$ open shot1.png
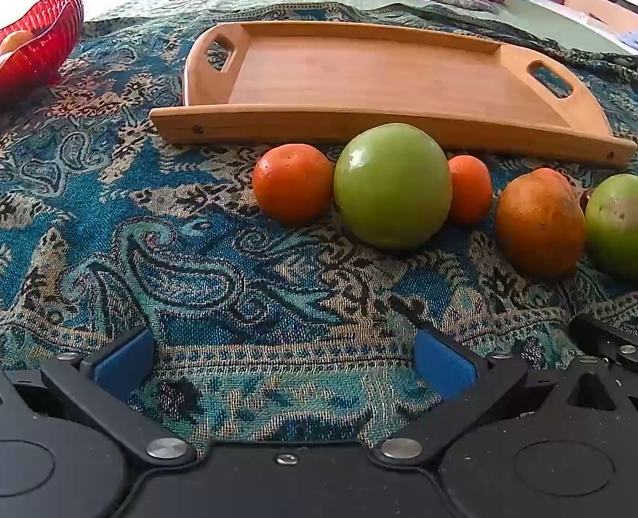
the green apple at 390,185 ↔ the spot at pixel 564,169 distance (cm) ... 18.5
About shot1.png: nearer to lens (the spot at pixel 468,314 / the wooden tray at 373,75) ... spot at pixel 468,314
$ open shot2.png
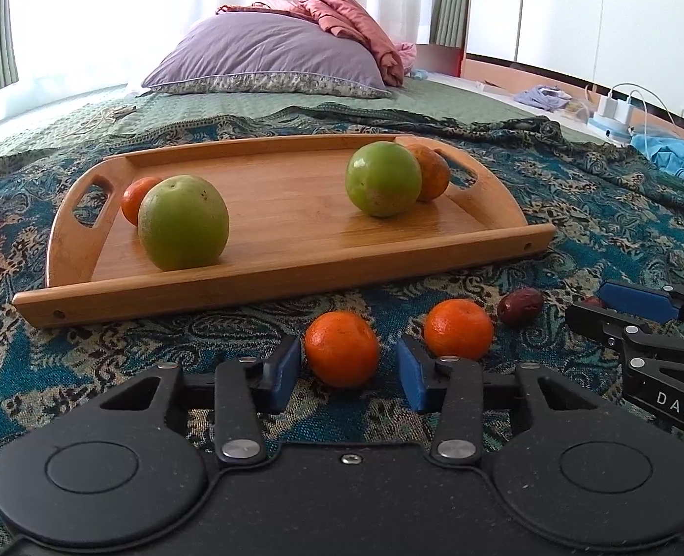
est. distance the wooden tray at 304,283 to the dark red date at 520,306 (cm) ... 12.5
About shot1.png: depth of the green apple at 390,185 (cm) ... 16.5
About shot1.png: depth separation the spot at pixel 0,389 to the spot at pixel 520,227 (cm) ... 10.5
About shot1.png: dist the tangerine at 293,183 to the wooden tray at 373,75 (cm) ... 20.8
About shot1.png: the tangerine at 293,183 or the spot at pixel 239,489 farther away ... tangerine at 293,183
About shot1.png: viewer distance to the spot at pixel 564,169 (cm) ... 25.7
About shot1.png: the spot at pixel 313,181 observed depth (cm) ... 18.2
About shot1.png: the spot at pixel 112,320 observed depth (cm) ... 14.7
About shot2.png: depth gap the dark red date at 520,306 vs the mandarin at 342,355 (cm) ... 4.3
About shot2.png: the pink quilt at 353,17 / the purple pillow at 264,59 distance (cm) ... 35.6
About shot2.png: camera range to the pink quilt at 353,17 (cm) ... 93.2
